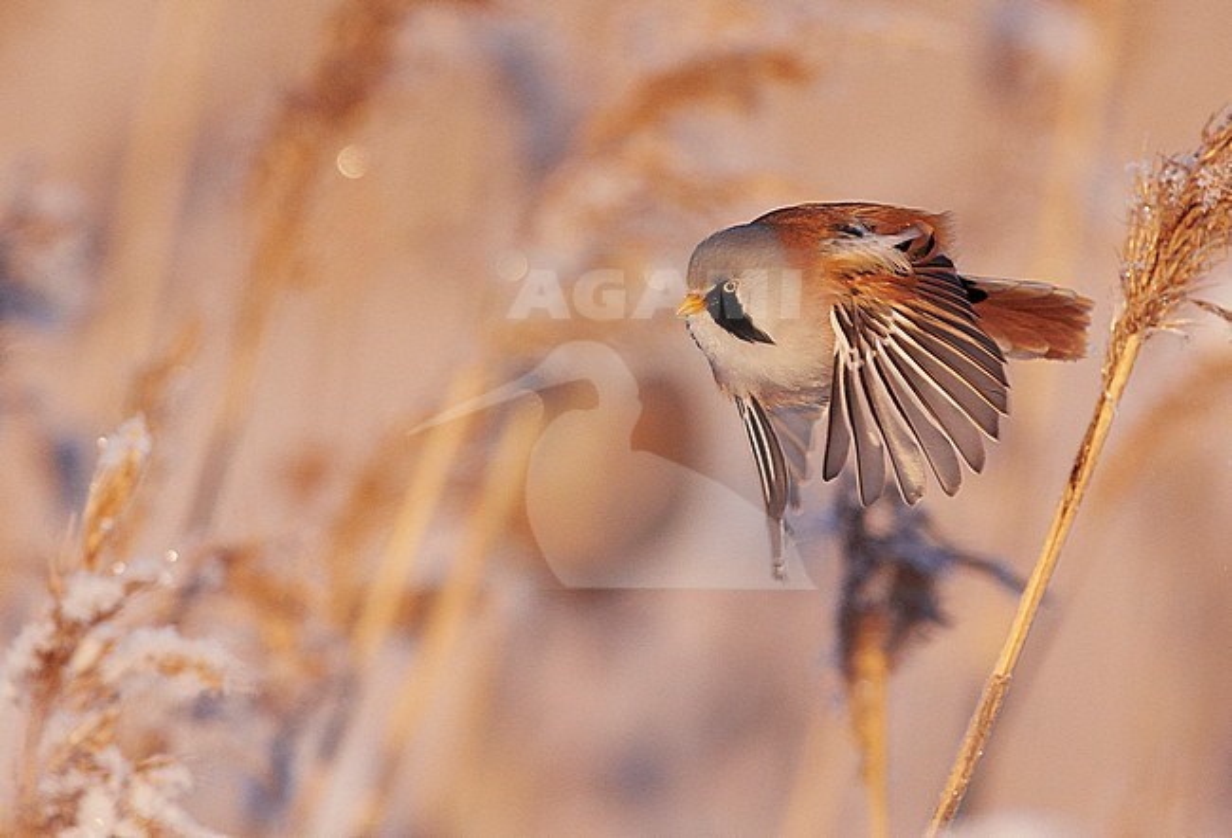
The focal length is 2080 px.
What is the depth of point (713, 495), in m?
0.554
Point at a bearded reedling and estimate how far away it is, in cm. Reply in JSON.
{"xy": [863, 344], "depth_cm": 48.4}
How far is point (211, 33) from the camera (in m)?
0.559
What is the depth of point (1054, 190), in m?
0.554
